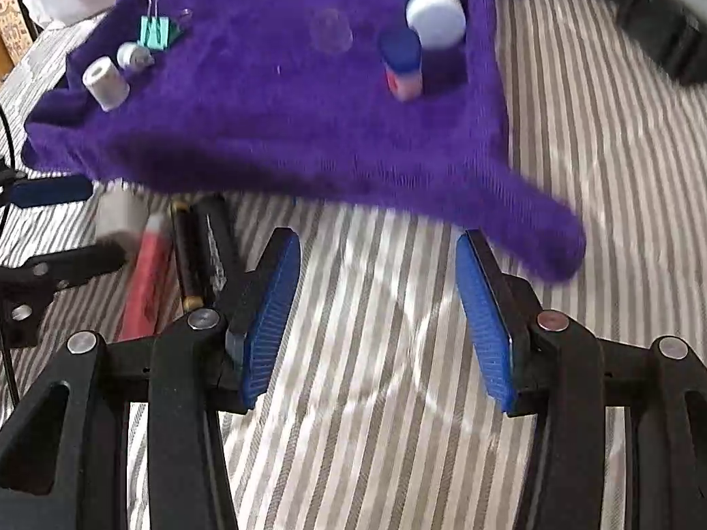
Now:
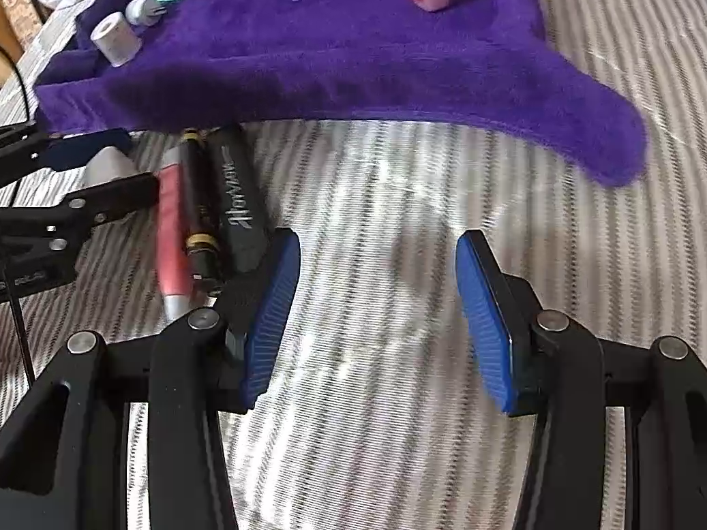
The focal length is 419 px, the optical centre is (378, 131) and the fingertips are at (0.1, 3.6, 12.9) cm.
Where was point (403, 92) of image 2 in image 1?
[371, 186]
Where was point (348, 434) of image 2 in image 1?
[310, 474]
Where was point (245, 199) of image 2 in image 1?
[224, 267]
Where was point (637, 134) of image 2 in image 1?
[577, 240]
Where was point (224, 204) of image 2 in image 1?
[207, 269]
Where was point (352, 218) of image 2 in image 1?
[320, 294]
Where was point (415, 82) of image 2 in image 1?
[382, 179]
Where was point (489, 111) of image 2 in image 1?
[446, 210]
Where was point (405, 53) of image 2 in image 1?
[375, 158]
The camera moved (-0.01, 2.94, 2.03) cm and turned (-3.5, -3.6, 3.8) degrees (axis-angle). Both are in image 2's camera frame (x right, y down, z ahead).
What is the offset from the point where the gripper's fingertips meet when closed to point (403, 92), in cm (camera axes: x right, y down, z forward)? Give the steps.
Match in image 1: (371, 186)
Lens distortion: small
Without the rotation = (371, 186) rotated by (3.5, 3.6, -3.8) degrees = (400, 160)
Shift in y = 160 - 92 = 68 px
Pixels from centre = 160 - 131 = 29 px
Depth = (focal length * move down - pixels from centre * move ahead) / shift = (419 * 2.94 - 29 * 2.03) / 68 = (1231.86 - 58.87) / 68 = 1172.99 / 68 = 17.2 cm
Right of the camera = (x - centre x) * depth / focal length = (403 - 378) * 17.2 / 419 = 1.0 cm
Down from the camera = (y - centre y) * depth / focal length = (92 - 131) * 17.2 / 419 = -1.6 cm
From the fingertips = (right, down, depth) - fingertips = (1.0, -1.6, 17.2) - (0.1, 3.6, 12.9) = (0.9, -5.2, 4.3) cm
Between the fingers? no
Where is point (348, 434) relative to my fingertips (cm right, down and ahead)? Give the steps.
Match in image 1: (310, 474)
Lens distortion: too large to triangulate
Depth by eye ~ 11.3 cm
Right of the camera ~ -1.0 cm
Down from the camera ~ 10.2 cm
From the fingertips = (right, down, depth) - fingertips = (-1.0, 10.2, 11.3) - (0.1, 3.6, 12.9) = (-1.1, 6.6, -1.6) cm
Between the fingers? no
